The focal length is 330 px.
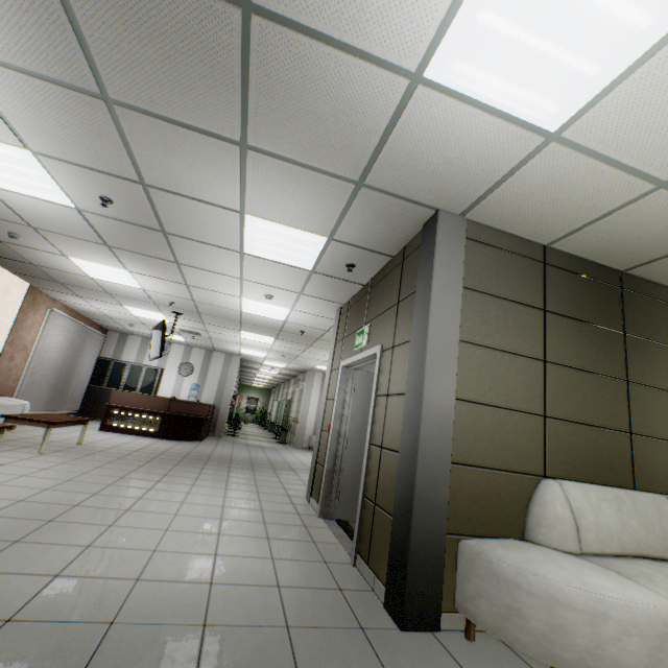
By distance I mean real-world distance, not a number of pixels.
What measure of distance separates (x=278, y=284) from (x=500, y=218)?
11.4 feet

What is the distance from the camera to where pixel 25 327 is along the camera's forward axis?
27.0 ft

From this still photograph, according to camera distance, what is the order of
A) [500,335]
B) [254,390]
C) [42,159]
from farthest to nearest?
[254,390] → [42,159] → [500,335]

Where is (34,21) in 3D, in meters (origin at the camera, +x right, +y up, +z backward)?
(-1.80, 1.88, -2.01)

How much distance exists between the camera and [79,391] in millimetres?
11375

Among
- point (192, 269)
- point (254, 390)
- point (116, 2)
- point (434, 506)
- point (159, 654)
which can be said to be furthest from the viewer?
point (254, 390)

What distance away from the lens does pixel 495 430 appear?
2783 mm

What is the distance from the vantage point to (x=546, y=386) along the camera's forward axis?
302 cm

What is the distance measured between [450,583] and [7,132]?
17.2 ft

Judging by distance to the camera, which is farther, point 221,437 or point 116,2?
point 221,437

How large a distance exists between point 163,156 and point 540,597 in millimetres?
4286

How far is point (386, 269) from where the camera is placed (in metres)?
4.17

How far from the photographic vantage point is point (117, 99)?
2.46m

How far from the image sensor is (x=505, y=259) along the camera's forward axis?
320 centimetres

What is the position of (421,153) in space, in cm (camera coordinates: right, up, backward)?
(65, 135, -250)

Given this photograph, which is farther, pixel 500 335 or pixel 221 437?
pixel 221 437

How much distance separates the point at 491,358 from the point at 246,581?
2.67 meters

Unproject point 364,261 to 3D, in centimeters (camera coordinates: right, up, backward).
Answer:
(39, 93, -427)

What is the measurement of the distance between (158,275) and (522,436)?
19.7 feet

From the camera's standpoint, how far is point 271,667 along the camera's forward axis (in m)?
1.74

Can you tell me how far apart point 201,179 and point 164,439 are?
28.9ft

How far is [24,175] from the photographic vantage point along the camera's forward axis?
3.62m
